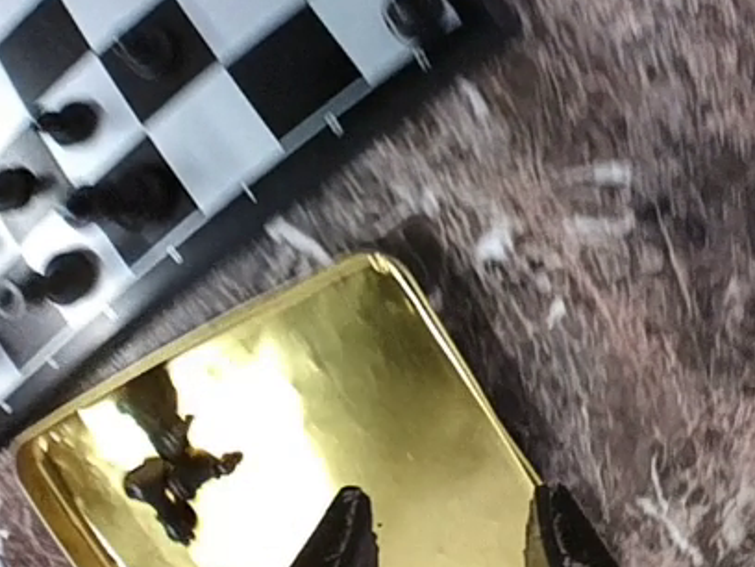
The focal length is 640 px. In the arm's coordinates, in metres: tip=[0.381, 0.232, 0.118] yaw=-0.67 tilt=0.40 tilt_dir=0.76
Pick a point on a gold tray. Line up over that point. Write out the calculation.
Gold tray: pixel (337, 380)
Going straight down, the gripper lands at: (432, 340)
Error right in the image ≈ -0.031 m
Error up in the image ≈ -0.014 m
Image right, in the arm's axes = (cos(yaw), sin(yaw)) = (cos(-0.67), sin(-0.67)) = (0.784, -0.621)
Image up, in the arm's axes = (-sin(yaw), cos(yaw)) = (0.621, 0.784)
Move = error right × image right + error up × image up = -0.031 × (0.784, -0.621) + (-0.014) × (0.621, 0.784) = (-0.033, 0.008) m
Target = tip + move = (0.381, 0.232) + (-0.033, 0.008) = (0.348, 0.240) m
Distance to move = √((-0.033)² + 0.008²) = 0.034 m
Lined up before the move (within 0.02 m)? 0.034 ≥ 0.02, so no
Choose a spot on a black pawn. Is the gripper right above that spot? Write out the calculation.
Black pawn: pixel (73, 125)
Going straight down, the gripper lands at: (432, 340)
Error right in the image ≈ -0.112 m
Error up in the image ≈ 0.071 m
Image right, in the arm's axes = (cos(yaw), sin(yaw)) = (cos(-0.67), sin(-0.67)) = (0.784, -0.621)
Image up, in the arm's axes = (-sin(yaw), cos(yaw)) = (0.621, 0.784)
Move = error right × image right + error up × image up = -0.112 × (0.784, -0.621) + 0.071 × (0.621, 0.784) = (-0.044, 0.125) m
Target = tip + move = (0.381, 0.232) + (-0.044, 0.125) = (0.337, 0.357) m
Distance to move = √((-0.044)² + 0.125²) = 0.133 m
Lined up (within 0.02 m)? 0.133 ≥ 0.02, so no
